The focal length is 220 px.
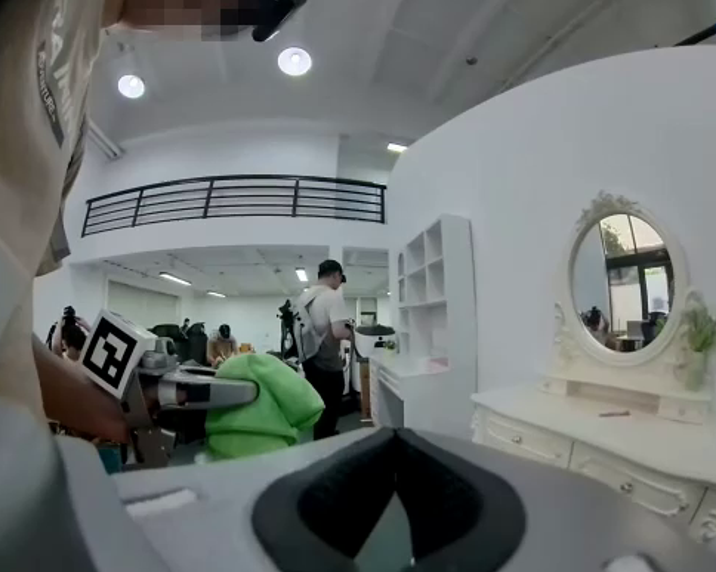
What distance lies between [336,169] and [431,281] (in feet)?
11.548

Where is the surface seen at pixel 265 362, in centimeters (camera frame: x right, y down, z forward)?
(-11.5, 9.1, 25.6)

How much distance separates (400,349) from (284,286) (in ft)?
14.257

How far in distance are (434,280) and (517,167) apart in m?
1.050

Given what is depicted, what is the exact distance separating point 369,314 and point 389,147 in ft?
12.901

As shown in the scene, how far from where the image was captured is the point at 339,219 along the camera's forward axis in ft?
12.741

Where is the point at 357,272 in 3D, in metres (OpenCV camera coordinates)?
(-0.021, -0.305, 5.083)

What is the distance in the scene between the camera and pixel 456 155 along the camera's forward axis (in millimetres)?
1864

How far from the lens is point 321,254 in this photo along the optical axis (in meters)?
4.139

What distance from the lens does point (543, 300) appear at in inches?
37.28

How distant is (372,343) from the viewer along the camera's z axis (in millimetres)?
2702

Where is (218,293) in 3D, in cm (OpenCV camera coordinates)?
(-415.8, 13.3, 624.7)

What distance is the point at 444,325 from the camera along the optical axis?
1.980 meters

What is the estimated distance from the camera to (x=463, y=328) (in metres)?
1.490

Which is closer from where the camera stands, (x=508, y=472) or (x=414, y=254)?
(x=508, y=472)

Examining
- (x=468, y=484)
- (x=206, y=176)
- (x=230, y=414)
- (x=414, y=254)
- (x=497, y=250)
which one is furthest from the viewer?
(x=206, y=176)

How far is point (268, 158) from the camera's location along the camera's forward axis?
406.9 cm

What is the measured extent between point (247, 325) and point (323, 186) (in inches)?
182.09

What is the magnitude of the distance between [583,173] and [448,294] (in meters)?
1.120

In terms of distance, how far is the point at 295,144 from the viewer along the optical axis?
13.870 feet

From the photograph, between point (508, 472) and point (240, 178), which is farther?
point (240, 178)

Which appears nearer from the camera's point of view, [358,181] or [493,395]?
[493,395]

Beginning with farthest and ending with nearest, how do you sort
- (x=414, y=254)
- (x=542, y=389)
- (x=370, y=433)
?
(x=414, y=254) → (x=542, y=389) → (x=370, y=433)
